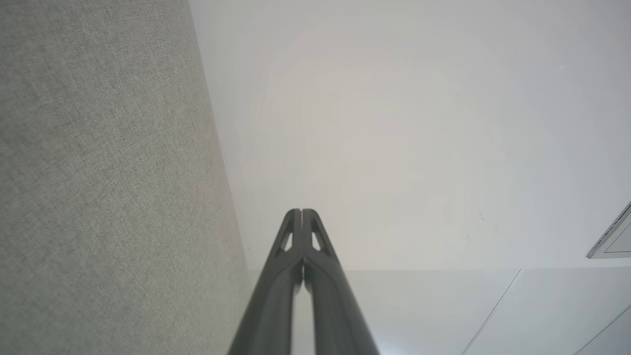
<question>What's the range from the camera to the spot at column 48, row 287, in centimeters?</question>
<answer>Approximately 12.5 centimetres</answer>
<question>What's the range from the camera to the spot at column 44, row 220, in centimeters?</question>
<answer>Approximately 12.4 centimetres</answer>
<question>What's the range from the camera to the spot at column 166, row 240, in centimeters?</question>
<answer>Approximately 22.9 centimetres</answer>
